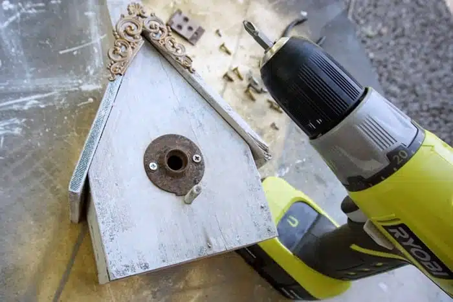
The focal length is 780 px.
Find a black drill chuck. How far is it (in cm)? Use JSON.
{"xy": [310, 85], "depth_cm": 45.5}
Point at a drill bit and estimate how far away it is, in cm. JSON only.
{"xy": [257, 35], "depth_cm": 47.1}
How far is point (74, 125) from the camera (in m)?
0.583
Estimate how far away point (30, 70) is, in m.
0.585
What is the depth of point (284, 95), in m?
0.464
